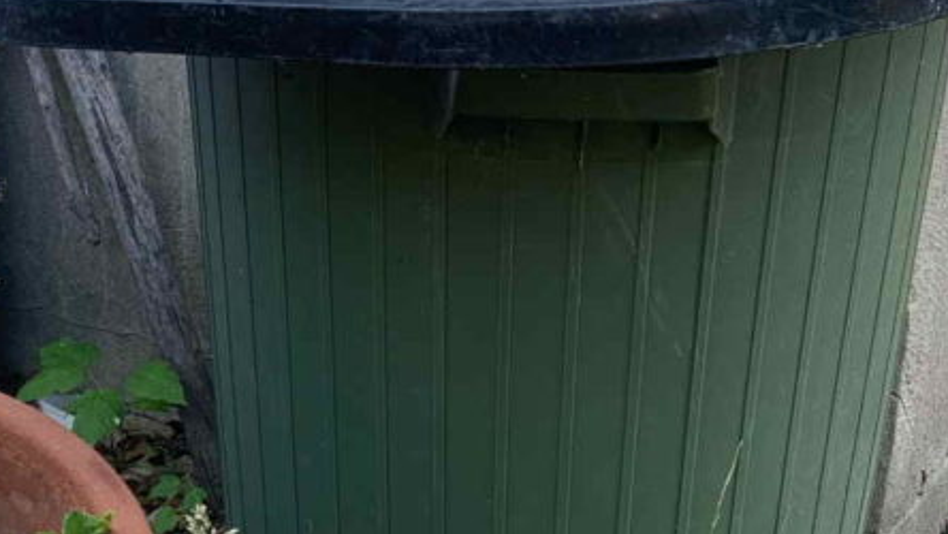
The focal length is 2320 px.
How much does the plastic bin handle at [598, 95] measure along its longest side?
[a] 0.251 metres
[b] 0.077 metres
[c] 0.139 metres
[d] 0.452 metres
[c]
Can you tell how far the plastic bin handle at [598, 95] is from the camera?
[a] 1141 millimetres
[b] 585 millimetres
[a]
